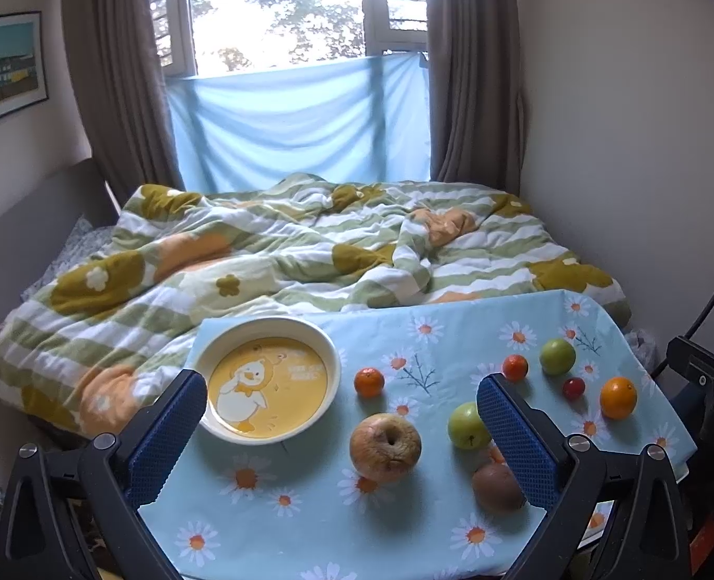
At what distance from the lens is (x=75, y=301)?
676mm

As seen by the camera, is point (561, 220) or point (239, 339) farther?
point (561, 220)

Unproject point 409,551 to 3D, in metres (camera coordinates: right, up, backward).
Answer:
(0.054, -0.254, -0.234)

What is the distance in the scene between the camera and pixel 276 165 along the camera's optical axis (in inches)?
59.93

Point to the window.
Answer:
(294, 14)

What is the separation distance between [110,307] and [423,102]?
159.6 centimetres

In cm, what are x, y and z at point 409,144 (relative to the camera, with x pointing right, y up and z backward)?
(27.6, 74.8, -153.6)

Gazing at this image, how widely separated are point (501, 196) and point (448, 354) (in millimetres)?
1044

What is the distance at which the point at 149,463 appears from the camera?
65mm

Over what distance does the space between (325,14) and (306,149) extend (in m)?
0.718

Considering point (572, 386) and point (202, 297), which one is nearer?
point (572, 386)

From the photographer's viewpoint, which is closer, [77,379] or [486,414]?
[486,414]

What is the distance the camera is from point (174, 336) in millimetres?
727

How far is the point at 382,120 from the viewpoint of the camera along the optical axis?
1.442 metres

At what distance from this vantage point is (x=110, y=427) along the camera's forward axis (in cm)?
53.4

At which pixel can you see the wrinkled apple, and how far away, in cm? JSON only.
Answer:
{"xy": [385, 448], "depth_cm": 27.4}

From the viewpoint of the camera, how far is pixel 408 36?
1.177 metres

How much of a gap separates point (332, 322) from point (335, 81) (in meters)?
1.322

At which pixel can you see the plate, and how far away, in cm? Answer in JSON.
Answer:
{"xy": [269, 334], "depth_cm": 45.8}

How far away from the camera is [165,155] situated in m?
1.243
